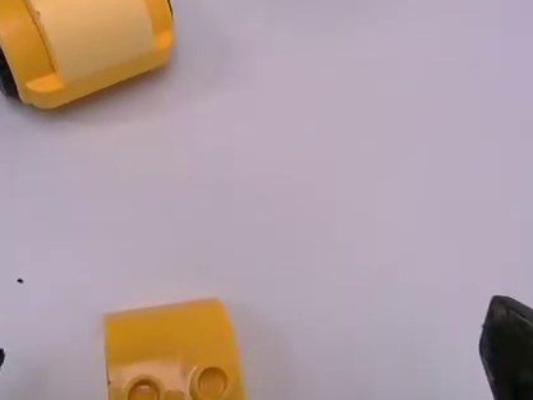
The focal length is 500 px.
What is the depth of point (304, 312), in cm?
15.5
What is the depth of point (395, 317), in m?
0.159
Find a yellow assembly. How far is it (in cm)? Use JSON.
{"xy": [73, 18], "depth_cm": 14.8}
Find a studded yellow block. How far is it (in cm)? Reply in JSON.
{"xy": [173, 368], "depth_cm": 11.7}
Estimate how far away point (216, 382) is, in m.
0.118
